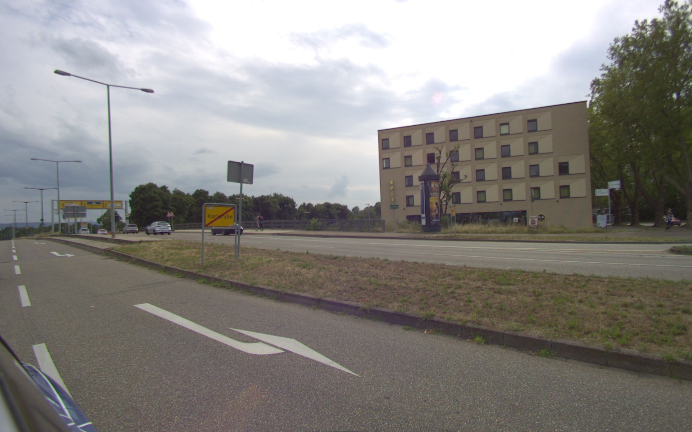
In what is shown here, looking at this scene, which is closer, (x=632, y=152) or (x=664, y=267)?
(x=664, y=267)

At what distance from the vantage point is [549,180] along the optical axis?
144 ft

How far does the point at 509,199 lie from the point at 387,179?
53.3 feet

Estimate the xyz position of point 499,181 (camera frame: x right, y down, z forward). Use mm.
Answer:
(20256, -4152, 45925)

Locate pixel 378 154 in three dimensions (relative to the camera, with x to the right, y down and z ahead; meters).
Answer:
(5.46, -8.52, 52.06)

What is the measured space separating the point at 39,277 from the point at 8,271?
9.19 ft

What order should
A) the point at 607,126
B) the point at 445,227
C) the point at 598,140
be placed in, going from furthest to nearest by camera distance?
the point at 598,140 > the point at 607,126 > the point at 445,227

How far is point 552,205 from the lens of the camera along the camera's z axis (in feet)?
143

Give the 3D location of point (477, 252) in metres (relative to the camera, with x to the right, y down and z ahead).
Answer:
(4.89, 1.33, 12.87)

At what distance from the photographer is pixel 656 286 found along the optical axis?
5.28 meters

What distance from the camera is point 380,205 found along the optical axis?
52.0 meters

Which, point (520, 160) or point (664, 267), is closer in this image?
point (664, 267)

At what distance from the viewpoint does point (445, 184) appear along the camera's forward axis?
1310 inches

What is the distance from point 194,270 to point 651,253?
14540 millimetres

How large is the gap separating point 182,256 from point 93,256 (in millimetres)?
7533

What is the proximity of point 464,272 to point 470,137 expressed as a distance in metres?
44.3

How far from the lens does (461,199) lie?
157 feet

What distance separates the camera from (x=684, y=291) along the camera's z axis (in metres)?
5.00

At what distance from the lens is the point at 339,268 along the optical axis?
8.31m

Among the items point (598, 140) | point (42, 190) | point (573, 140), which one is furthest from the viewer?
point (42, 190)

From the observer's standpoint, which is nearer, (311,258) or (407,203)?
(311,258)

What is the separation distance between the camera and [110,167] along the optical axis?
2389cm

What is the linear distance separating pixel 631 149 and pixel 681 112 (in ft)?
34.6
